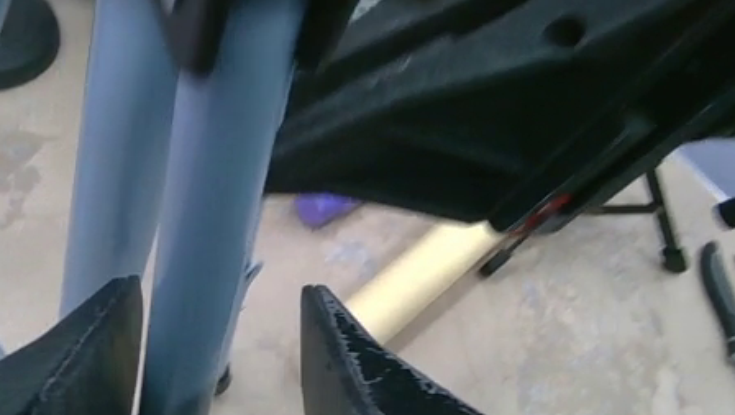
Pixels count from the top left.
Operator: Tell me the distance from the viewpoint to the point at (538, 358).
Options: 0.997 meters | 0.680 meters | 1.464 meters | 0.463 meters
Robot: 0.463 meters
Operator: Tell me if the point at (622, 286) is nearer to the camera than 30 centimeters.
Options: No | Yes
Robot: No
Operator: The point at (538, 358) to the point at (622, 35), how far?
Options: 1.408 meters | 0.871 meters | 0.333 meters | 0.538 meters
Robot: 0.333 meters
